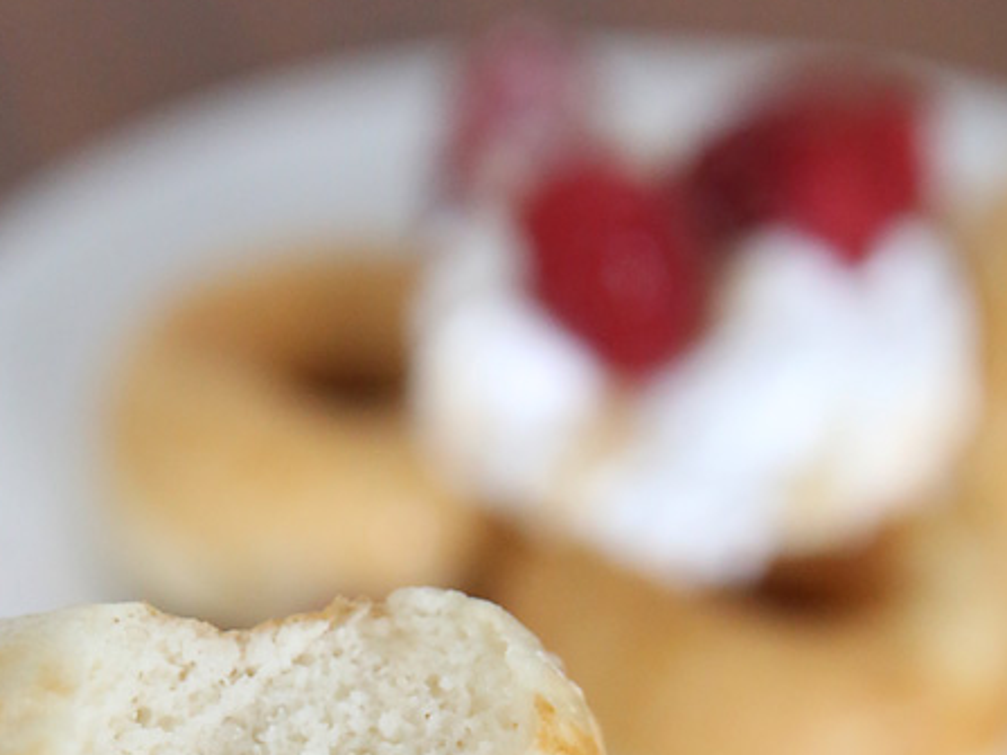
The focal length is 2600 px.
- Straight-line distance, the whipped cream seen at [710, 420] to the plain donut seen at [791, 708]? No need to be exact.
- 3 cm
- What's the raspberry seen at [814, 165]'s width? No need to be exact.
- 2 cm
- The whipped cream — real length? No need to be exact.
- 6 cm
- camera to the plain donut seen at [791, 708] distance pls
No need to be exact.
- 25 cm
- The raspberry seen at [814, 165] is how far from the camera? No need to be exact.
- 27 cm
